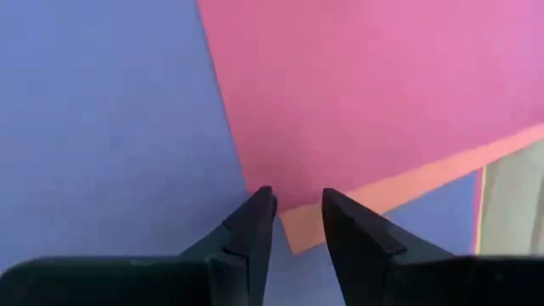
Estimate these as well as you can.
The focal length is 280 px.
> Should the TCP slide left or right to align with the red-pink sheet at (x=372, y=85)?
right
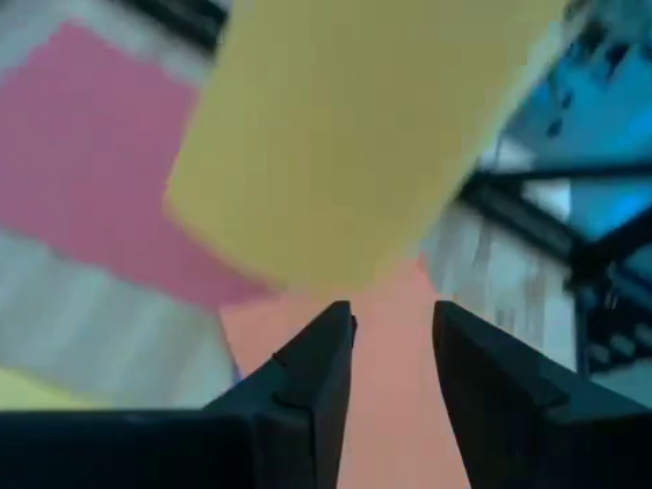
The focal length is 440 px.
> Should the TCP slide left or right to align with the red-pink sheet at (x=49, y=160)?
left
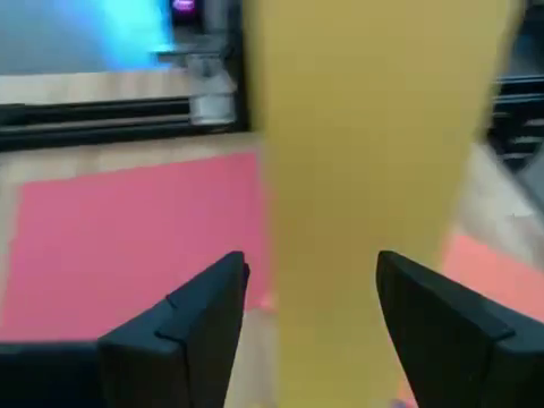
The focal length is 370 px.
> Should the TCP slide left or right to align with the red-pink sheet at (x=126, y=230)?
left
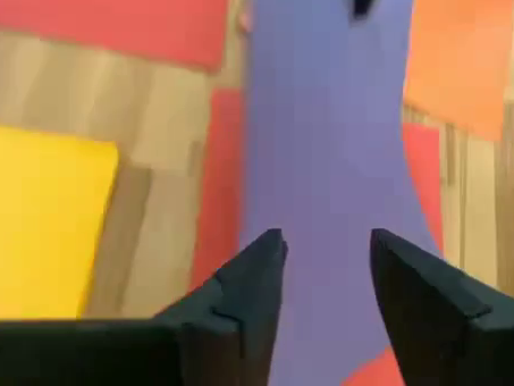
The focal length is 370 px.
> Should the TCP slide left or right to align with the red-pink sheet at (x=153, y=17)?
left
